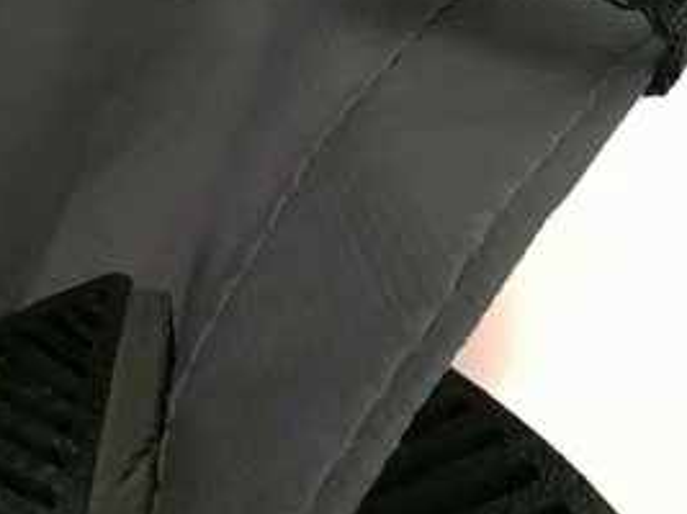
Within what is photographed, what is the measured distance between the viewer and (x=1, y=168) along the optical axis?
0.531 feet

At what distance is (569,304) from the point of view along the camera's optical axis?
46.2cm

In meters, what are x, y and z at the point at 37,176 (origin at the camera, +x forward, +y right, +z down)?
(0.165, -0.051, -0.014)

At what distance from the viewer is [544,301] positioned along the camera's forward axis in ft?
1.483

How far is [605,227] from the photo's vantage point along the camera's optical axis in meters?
0.482

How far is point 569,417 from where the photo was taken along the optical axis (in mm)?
453

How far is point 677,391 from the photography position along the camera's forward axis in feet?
1.638

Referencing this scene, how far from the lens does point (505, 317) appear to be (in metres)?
0.436

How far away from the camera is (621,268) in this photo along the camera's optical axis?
48.5 cm

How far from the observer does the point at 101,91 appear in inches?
6.77
